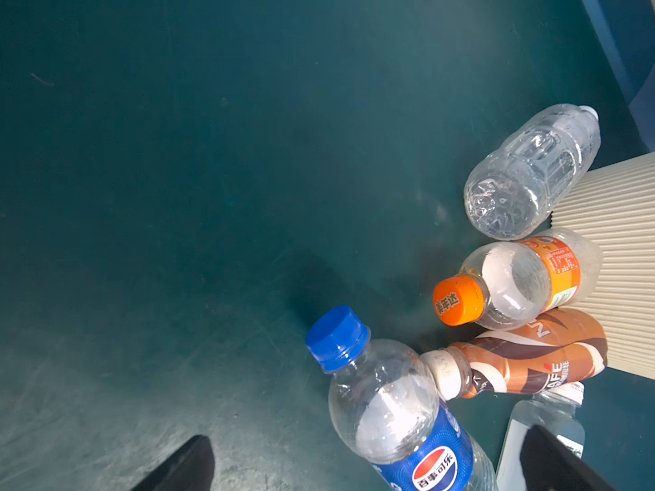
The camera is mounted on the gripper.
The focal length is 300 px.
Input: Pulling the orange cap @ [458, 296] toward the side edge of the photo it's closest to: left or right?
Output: right
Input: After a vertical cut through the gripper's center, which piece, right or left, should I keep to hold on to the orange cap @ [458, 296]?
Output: right
